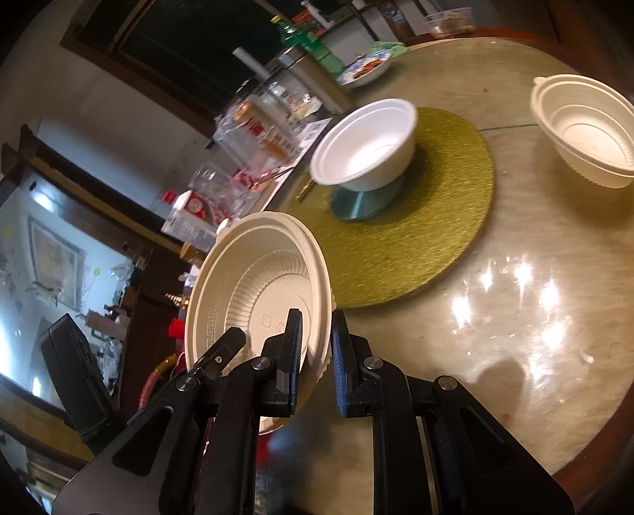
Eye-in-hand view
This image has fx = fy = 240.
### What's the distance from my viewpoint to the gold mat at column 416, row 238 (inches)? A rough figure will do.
Around 9 in.

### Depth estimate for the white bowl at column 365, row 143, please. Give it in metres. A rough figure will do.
Estimated at 0.31 m.

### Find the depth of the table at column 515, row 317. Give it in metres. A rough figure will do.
Estimated at 0.14 m.

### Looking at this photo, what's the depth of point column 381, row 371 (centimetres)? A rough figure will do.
Around 7 cm.

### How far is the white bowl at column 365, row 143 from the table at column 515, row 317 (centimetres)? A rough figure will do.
Roughly 28 cm.

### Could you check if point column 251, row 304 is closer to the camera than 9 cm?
no

